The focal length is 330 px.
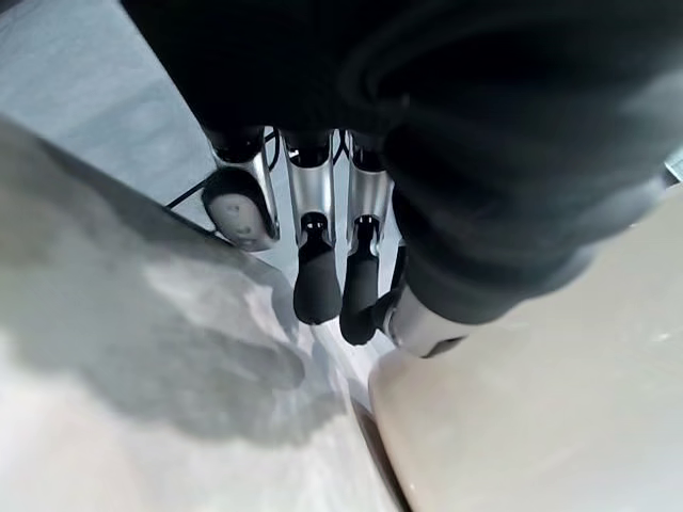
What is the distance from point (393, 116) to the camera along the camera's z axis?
2.36 inches

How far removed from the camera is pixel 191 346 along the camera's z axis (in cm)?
8.0

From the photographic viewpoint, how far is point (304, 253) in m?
0.145

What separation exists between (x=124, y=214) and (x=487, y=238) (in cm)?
8.0

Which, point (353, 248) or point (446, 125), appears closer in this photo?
point (446, 125)

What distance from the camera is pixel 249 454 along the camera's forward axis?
0.229 ft

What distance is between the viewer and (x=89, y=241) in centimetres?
6.7

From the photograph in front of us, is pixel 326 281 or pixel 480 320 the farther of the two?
pixel 326 281

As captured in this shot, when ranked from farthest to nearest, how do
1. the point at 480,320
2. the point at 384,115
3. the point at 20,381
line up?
the point at 480,320 → the point at 384,115 → the point at 20,381

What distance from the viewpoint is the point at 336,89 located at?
0.205 feet

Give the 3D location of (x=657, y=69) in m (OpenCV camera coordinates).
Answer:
(0.037, -0.025, 0.039)

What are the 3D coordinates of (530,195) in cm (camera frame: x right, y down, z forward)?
(2.9, -1.2, 5.2)

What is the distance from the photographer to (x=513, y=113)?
0.148 ft

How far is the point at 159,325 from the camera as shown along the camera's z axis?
7.4 centimetres

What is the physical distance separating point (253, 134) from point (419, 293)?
0.234ft

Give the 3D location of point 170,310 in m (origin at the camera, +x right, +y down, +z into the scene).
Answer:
(-0.044, 0.009, 0.081)

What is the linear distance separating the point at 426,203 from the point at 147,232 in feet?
0.226

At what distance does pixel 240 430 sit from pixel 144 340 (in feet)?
0.089

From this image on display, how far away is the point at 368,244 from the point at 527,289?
0.292ft

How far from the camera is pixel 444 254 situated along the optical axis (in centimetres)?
7.0

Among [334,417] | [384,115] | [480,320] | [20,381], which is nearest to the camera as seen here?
[20,381]

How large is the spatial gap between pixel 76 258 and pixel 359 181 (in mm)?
98

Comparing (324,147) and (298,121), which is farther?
(324,147)
